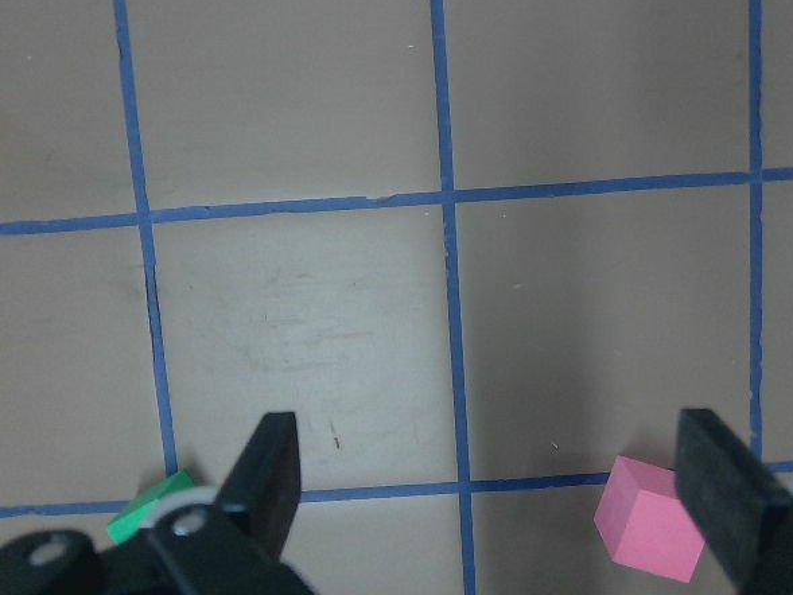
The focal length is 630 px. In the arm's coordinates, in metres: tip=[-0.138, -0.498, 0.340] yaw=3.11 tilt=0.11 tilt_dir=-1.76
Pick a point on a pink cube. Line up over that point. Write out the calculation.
Pink cube: at (650, 535)
Spot straight below the gripper: (459, 278)
Offset right in the image ≈ 0.135 m
Offset up in the image ≈ -0.183 m
Image right, in the arm's axes = (cos(yaw), sin(yaw)) = (cos(3.11), sin(3.11)) = (-1.000, 0.032)
Image up, in the arm's axes = (-sin(yaw), cos(yaw)) = (-0.032, -1.000)
Move = offset right * image right + offset up * image up = 0.135 * (-1.000, 0.032) + (-0.183) * (-0.032, -1.000) = (-0.129, 0.187) m
Target = tip + move = (-0.138, -0.498) + (-0.129, 0.187) = (-0.267, -0.311) m
Length of the move = sqrt((-0.129)^2 + 0.187^2) = 0.227 m
Lined up already (within 0.02 m)? 0.227 >= 0.02, so no
